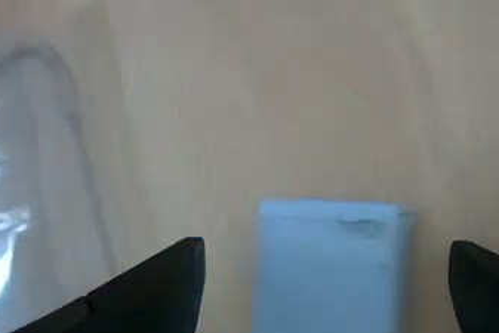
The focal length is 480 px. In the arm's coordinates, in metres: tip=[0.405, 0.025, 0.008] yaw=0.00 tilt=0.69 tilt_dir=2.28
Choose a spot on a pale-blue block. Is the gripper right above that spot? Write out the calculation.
Pale-blue block: pixel (330, 308)
Going straight down, the gripper lands at: (324, 260)
Error right in the picture ≈ 0.001 m
Error up in the picture ≈ -0.010 m
Picture right, in the arm's axes = (cos(yaw), sin(yaw)) = (cos(0.00), sin(0.00)) = (1.000, 0.000)
Picture up, in the arm's axes = (-sin(yaw), cos(yaw)) = (0.000, 1.000)
Move = error right × picture right + error up × picture up = 0.001 × (1.000, 0.000) + (-0.010) × (0.000, 1.000) = (0.001, -0.010) m
New position = tip + move = (0.405, 0.025) + (0.001, -0.010) = (0.406, 0.015) m
Distance to move = √(0.001² + (-0.010)²) = 0.010 m
Lined up (within 0.02 m)? 0.010 < 0.02, so yes
